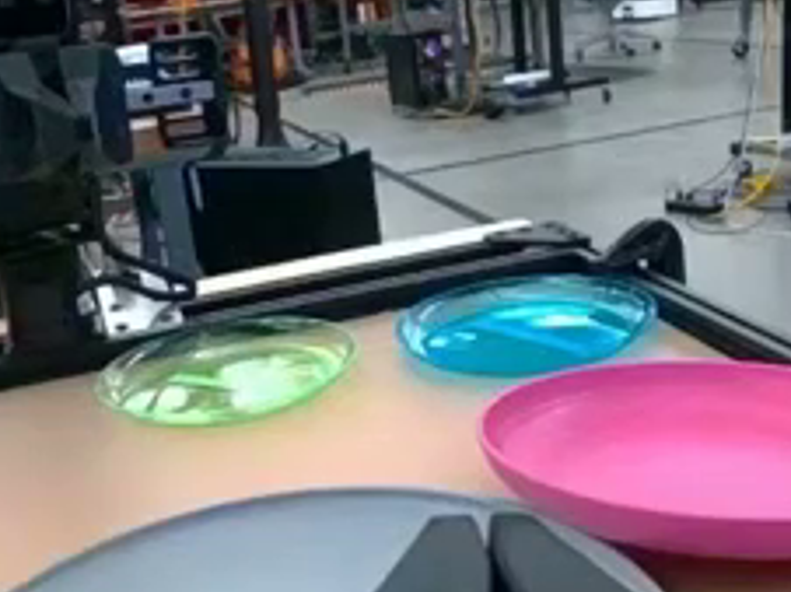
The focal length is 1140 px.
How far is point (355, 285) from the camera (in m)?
0.79
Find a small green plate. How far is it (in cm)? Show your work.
Pixel: (218, 376)
Edge pixels: (99, 393), (351, 355)
Apparent size = √((351 − 99)² + (393 − 355)²) = 255 px
True size ≈ 15.1 cm
Depth = focal length × true size / apparent size = 1140 × 15.1 / 255 = 67.5 cm
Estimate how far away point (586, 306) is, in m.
0.69
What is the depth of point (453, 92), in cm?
518.1
